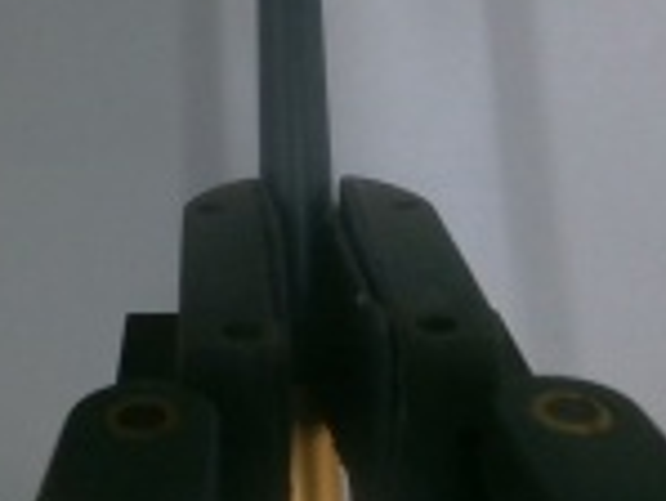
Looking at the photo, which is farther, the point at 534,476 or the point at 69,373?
the point at 69,373

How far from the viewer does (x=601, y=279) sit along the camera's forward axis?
0.174 m

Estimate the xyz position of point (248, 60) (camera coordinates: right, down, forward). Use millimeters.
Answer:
(-15, -34, 171)

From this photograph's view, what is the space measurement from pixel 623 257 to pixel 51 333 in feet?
0.330

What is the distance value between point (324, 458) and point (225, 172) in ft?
0.275

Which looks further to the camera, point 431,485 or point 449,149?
point 449,149

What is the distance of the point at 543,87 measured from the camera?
0.174 meters

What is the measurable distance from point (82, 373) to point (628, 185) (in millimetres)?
100

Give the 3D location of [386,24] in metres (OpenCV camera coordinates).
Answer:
(0.009, -0.040, 0.173)

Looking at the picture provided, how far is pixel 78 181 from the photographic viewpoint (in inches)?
6.67

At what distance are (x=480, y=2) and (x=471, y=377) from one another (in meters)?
0.111

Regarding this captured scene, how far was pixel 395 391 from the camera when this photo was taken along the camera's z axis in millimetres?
78

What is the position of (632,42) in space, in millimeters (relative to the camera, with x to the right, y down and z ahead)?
(52, -36, 174)

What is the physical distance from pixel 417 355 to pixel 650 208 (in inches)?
4.30

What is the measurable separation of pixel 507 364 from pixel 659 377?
103 millimetres

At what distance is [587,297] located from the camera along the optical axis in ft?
0.569

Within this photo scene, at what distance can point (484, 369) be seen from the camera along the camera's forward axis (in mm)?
78

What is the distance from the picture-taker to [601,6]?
0.571ft

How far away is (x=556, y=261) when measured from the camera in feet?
0.569

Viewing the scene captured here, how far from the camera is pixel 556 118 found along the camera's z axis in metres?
0.174
